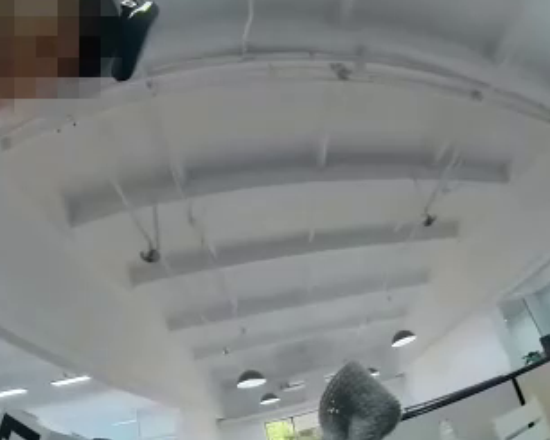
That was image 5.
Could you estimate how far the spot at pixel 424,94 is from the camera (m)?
approximately 2.51 metres

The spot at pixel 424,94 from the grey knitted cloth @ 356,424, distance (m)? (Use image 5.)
approximately 3.13 metres

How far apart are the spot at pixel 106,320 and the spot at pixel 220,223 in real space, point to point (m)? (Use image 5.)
approximately 2.08 metres

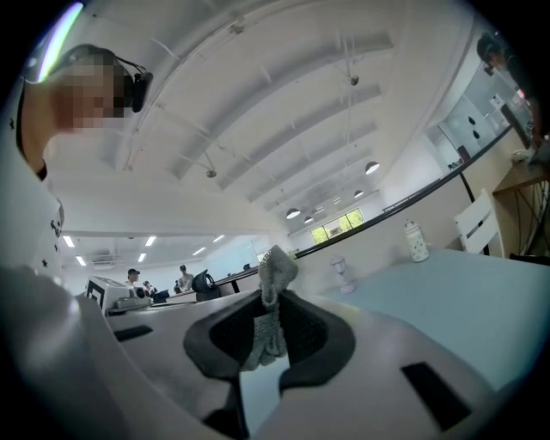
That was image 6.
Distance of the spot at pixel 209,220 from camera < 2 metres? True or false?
false

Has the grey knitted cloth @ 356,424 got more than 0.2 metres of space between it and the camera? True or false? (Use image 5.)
false

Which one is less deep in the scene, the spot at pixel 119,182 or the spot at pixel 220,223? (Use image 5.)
the spot at pixel 119,182

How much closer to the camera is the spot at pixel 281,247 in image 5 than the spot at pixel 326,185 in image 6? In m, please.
1.30 metres

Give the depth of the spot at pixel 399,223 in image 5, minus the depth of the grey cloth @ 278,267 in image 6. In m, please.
3.95 metres

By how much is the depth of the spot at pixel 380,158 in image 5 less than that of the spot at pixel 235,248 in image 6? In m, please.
2.07 metres

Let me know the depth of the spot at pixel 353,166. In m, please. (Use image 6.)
approximately 4.64 metres

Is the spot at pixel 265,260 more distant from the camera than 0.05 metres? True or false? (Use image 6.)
true

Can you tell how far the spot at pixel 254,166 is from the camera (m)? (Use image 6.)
approximately 3.29 metres

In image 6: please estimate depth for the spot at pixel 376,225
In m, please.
approximately 0.58 metres

